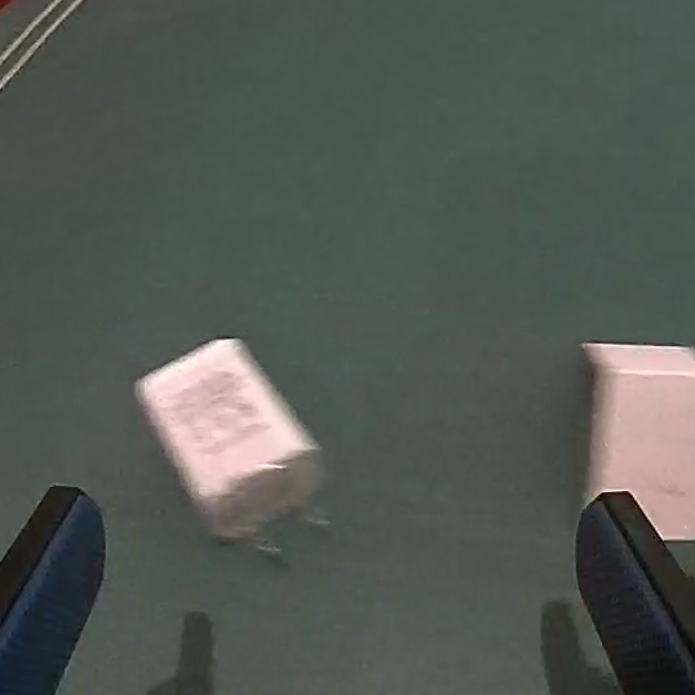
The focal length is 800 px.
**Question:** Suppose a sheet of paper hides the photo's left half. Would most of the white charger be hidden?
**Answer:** yes

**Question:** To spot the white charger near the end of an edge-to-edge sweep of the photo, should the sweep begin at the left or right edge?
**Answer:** right

